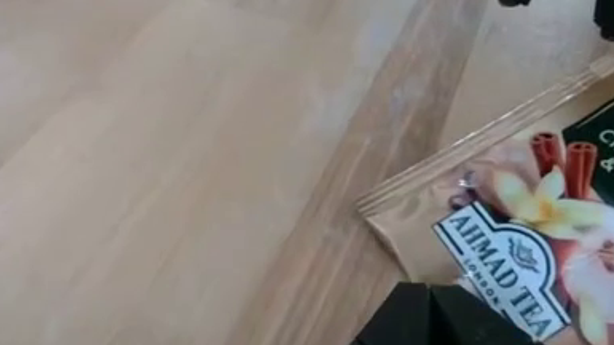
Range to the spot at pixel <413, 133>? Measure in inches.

5.1 inches.

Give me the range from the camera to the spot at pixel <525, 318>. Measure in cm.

8.7 centimeters.

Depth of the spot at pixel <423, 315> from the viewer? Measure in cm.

8.4 centimeters.

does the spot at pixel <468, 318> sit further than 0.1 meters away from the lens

No.

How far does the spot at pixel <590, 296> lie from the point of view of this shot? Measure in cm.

8.7 centimeters.

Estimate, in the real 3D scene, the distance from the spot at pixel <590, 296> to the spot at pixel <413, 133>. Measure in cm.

5.8 centimeters.

